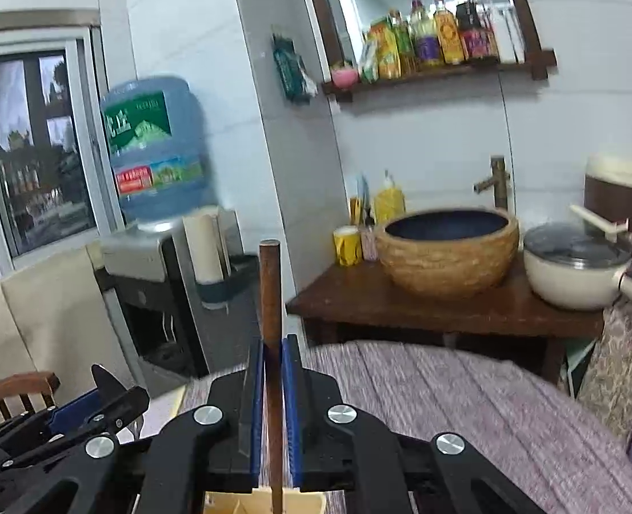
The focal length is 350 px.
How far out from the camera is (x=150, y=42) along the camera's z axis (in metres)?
0.91

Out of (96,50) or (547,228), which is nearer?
(547,228)

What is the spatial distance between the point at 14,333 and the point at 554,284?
129.9cm

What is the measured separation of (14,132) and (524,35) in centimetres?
152.8

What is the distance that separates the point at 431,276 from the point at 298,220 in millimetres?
412

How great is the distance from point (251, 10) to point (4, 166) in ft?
2.77

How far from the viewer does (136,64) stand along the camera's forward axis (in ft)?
3.21

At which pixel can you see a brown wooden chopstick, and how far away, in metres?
(271, 322), 0.115 metres

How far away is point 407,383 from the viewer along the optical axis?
52.8cm

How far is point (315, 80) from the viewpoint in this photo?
41.47 inches

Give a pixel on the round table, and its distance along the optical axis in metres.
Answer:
(499, 436), 0.377 metres

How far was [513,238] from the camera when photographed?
0.72 m

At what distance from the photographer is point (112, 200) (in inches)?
38.85

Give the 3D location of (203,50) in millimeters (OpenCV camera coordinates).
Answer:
(-300, -587, 834)

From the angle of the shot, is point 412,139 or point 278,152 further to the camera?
point 412,139

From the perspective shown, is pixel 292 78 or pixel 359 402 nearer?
pixel 359 402

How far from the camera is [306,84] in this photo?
899mm

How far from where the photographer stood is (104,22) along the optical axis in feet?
2.76

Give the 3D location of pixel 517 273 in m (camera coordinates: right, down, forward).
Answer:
(0.535, 0.042, 0.819)
